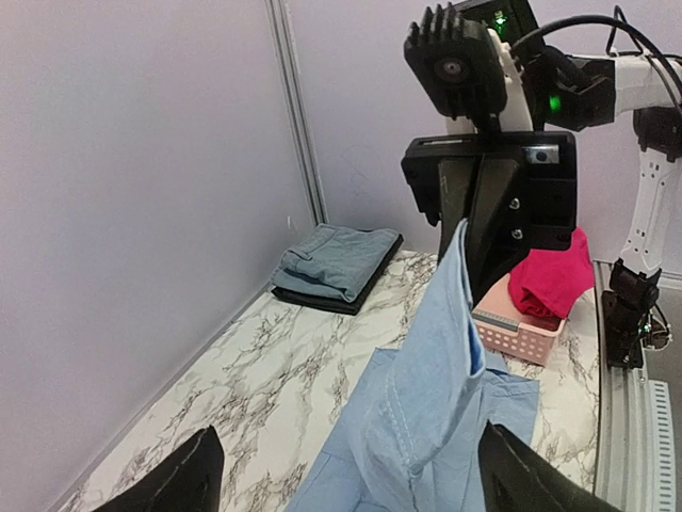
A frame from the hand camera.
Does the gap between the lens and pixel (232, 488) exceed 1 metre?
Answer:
No
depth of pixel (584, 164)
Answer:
Pixel (584, 164) sits about 0.606 metres away.
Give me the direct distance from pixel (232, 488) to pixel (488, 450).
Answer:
Straight line: 0.470 metres.
